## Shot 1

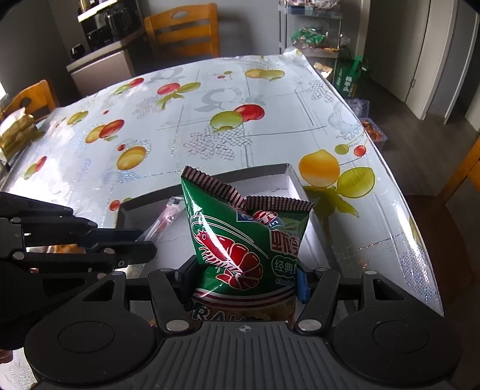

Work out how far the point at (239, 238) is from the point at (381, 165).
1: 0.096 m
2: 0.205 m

2

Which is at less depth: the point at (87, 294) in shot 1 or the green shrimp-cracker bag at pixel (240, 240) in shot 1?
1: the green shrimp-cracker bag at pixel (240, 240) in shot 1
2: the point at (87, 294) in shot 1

2

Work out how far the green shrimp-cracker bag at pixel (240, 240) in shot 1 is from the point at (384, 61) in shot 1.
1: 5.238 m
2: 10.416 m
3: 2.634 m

3

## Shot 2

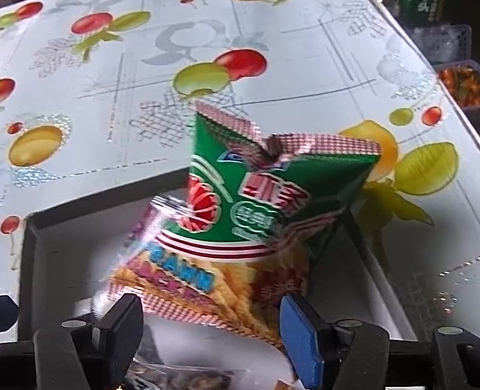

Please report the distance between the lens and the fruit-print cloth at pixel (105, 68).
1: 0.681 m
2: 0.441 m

2

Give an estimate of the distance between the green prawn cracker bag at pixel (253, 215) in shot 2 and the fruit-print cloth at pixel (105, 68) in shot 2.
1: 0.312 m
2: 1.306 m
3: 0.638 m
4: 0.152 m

1

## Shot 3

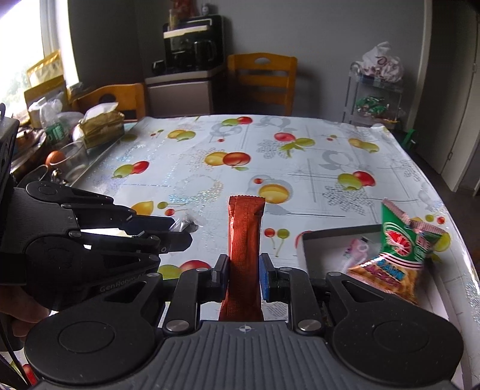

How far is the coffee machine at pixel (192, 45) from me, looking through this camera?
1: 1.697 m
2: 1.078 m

2

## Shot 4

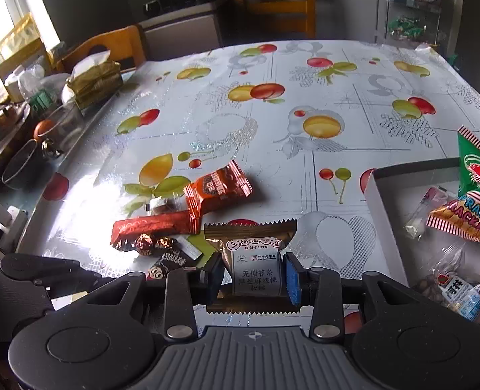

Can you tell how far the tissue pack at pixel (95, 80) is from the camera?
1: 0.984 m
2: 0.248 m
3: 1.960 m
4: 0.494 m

4

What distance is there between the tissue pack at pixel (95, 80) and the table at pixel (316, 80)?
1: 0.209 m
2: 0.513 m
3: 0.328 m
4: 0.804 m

2

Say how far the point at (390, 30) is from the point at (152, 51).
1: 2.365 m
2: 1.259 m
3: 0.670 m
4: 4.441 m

2

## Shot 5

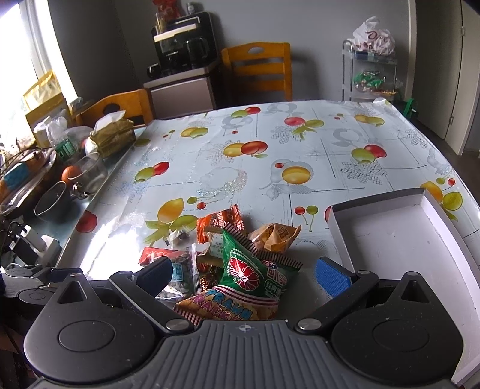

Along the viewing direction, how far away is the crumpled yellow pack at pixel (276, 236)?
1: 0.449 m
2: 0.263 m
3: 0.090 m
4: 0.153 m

2

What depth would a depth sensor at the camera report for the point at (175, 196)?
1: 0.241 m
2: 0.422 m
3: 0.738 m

2

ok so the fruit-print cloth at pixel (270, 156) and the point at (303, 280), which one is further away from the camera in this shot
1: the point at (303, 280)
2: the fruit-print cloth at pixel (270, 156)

2

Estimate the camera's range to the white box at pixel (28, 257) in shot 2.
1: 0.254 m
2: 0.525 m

1

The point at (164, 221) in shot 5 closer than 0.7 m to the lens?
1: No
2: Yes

2

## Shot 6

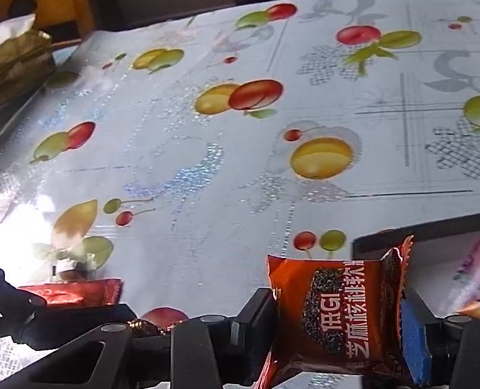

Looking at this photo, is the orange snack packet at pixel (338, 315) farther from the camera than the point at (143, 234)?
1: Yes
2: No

2

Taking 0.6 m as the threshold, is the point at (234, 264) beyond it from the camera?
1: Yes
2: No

2

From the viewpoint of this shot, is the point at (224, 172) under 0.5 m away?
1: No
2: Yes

2

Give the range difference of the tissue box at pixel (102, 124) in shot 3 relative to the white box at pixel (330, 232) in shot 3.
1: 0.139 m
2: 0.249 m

2

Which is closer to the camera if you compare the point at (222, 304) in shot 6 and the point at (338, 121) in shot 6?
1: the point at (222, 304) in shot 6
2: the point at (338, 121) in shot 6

1

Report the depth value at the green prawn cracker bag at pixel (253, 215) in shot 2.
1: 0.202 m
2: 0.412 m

1

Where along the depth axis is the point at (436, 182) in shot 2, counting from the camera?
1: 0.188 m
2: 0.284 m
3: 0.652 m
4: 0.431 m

2

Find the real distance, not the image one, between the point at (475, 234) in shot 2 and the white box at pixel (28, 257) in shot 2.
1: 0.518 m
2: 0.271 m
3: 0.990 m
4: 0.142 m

2

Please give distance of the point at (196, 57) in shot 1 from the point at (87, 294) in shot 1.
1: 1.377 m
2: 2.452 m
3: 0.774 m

1

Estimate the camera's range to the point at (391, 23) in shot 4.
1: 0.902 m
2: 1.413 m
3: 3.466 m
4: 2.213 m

1

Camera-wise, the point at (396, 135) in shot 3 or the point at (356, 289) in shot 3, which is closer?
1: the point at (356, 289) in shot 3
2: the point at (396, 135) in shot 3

1

